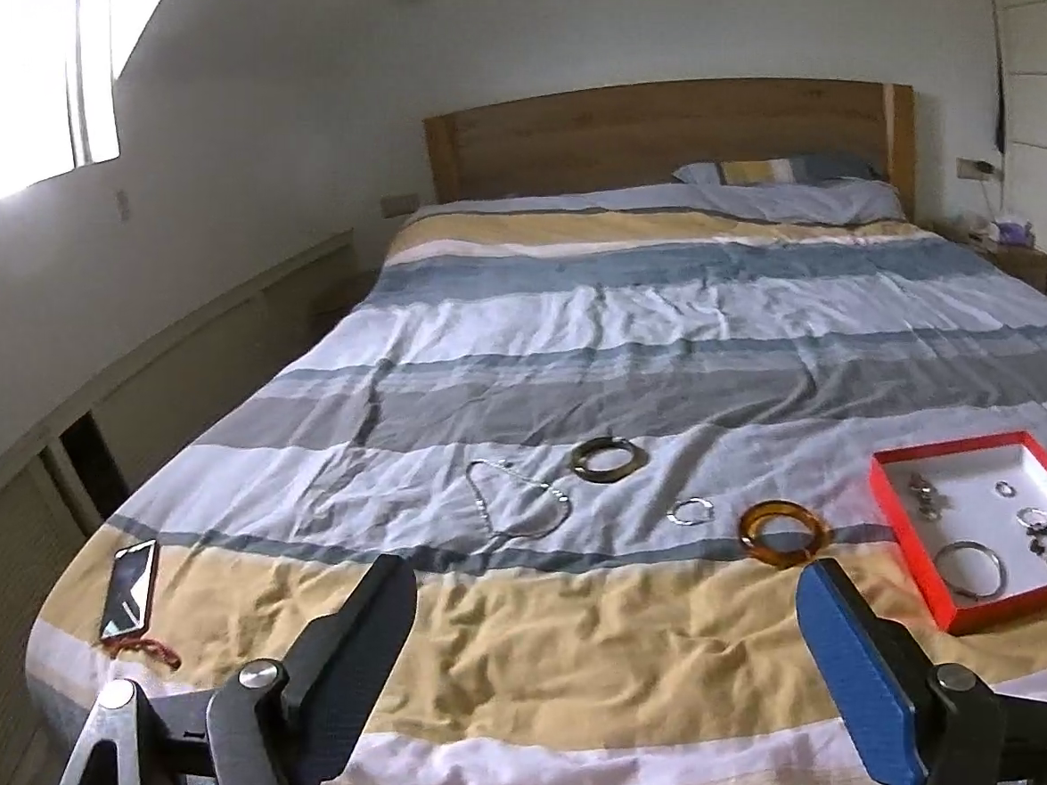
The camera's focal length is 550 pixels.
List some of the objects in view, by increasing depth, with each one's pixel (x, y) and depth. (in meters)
- amber bangle: [751, 522], 0.481 m
- dark bangle: [582, 453], 0.611 m
- striped pillow: [808, 169], 1.708 m

